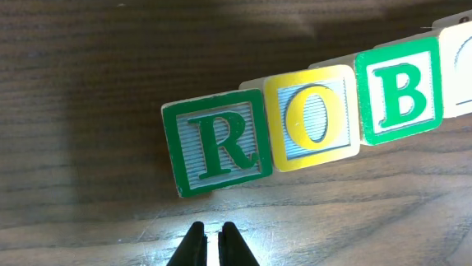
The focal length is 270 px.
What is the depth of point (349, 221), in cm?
12.6
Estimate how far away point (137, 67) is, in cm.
10.0
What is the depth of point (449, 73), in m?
0.088
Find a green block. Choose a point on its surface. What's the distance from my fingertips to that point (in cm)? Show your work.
Where the fingertips would meet: pixel (207, 237), depth ~ 9.5 cm
Green block: pixel (398, 68), depth ~ 8.4 cm
Forward = object depth - fingertip depth = 8.4 - 9.5 = -1.1 cm
Right of the fingertips ~ 6.1 cm
Down from the fingertips ~ -5.7 cm
Straight-line distance = sqrt(forward**2 + right**2 + down**2) = sqrt((-1.1)**2 + 6.1**2 + (-5.7)**2) = 8.4 cm
